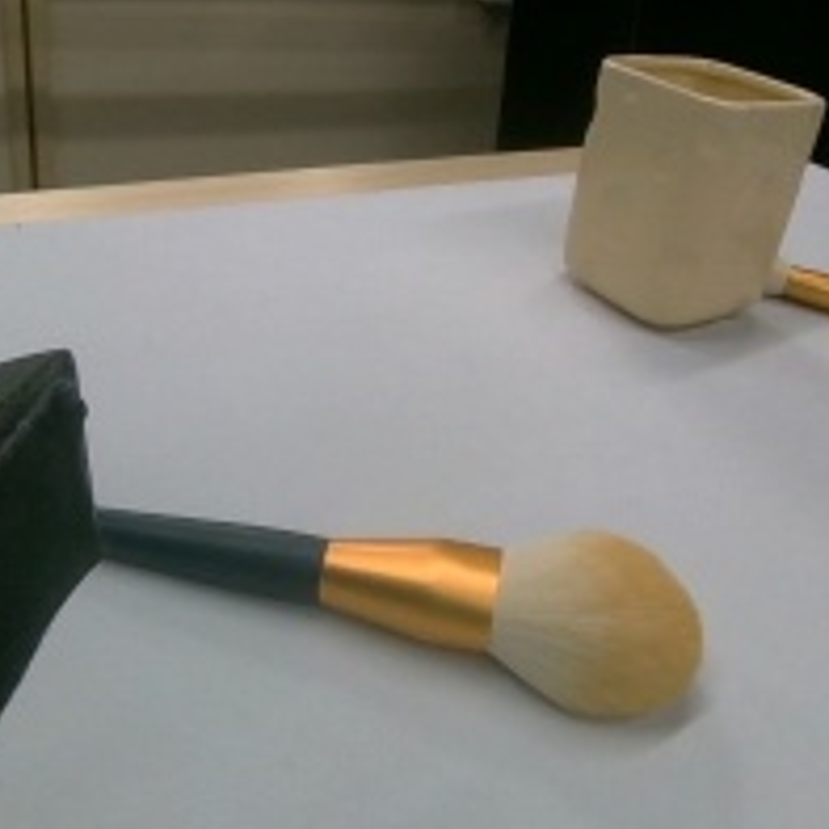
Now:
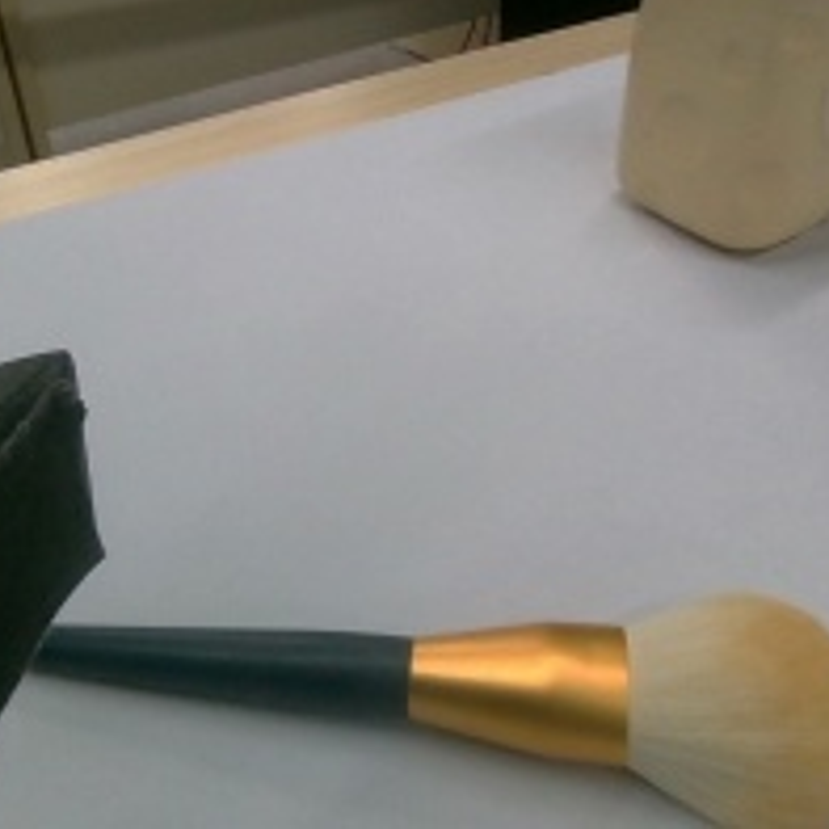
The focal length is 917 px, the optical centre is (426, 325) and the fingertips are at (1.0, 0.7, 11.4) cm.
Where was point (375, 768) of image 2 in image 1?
[289, 642]
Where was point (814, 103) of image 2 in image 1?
[724, 202]
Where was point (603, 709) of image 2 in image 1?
[475, 601]
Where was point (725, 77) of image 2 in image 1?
[655, 174]
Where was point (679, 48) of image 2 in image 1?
[620, 147]
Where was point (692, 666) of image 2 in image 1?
[549, 568]
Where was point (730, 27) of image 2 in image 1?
[661, 133]
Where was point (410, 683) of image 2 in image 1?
[322, 570]
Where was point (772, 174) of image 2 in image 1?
[688, 261]
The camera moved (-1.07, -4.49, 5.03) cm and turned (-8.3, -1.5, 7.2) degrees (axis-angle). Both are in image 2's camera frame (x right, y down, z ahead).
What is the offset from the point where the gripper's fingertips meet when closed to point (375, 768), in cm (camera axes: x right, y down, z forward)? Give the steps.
Match in image 1: (289, 642)
Lens distortion: small
Corrected for the turn = (289, 642) rotated by (8.3, 1.5, -7.2) degrees = (349, 511)
Parallax in y = 511 − 768 = -257 px
Pixels from centre = 511 − 325 = 186 px
Depth = (focal length × move down − pixels from centre × move ahead) / parallax = (917 × (-4.49) − 186 × 5.03) / (-257) = (-4117.33 − 935.58) / (-257) = -5052.91 / (-257) = 19.7 cm
Right of the camera = (x − centre x) × depth / focal length = (375 − 426) × 19.7 / 917 = -1.1 cm
Down from the camera = (y − centre y) × depth / focal length = (768 − 325) × 19.7 / 917 = 9.5 cm
From the fingertips = (right, down, depth) − fingertips = (-1.1, 9.5, 19.7) − (1.0, 0.7, 11.4) = (-2.1, 8.8, 8.3) cm
Between the fingers? no
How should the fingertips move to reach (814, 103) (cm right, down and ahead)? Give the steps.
Match in image 1: (724, 202)
Lens distortion: small
Corrected for the turn = (724, 202) rotated by (8.3, 1.5, -7.2) degrees = (734, 22)
Parallax in y = 22 − 103 = -81 px
Pixels from centre = 22 − 325 = -303 px
Depth = (focal length × move down − pixels from centre × move ahead) / parallax = (917 × (-4.49) − (-303) × 5.03) / (-81) = (-4117.33 − (-1524.09)) / (-81) = -2593.24 / (-81) = 32.0 cm
Right of the camera = (x − centre x) × depth / focal length = (814 − 426) × 32.0 / 917 = 13.5 cm
Down from the camera = (y − centre y) × depth / focal length = (103 − 325) × 32.0 / 917 = -7.7 cm
From the fingertips = (right, down, depth) − fingertips = (13.5, -7.7, 32.0) − (1.0, 0.7, 11.4) = (12.5, -8.4, 20.6) cm
Between the fingers? no
